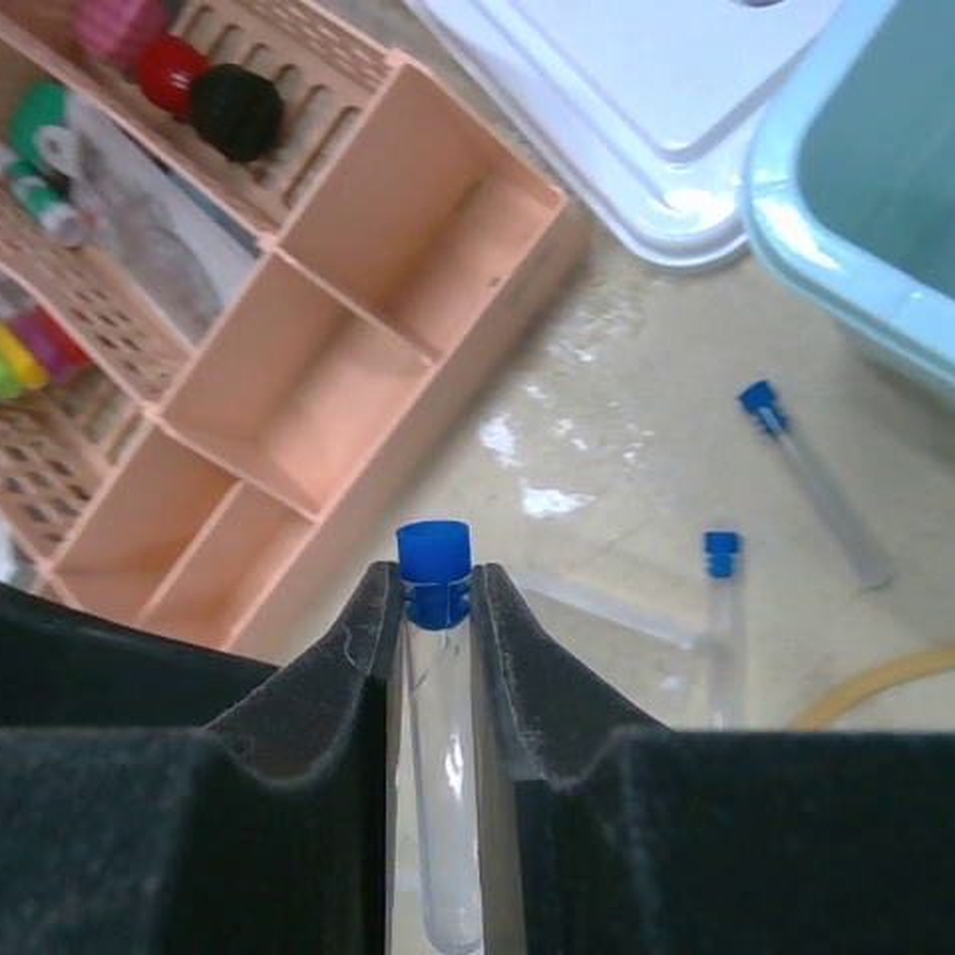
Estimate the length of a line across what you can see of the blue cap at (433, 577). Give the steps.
Physical size: about 1.8 cm
Endpoints: (433, 522), (433, 629)
Size in the image = 629 - 522 = 107 px
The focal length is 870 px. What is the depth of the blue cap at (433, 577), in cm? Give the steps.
Distance from the camera = focal length * physical size / size in the image = 870 * 1.8 / 107 = 14.6 cm
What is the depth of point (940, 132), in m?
0.274
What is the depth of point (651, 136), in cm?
34.4
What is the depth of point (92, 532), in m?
0.348
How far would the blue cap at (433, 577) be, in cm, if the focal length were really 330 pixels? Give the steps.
Distance from the camera = focal length * physical size / size in the image = 330 * 1.8 / 107 = 5.6 cm
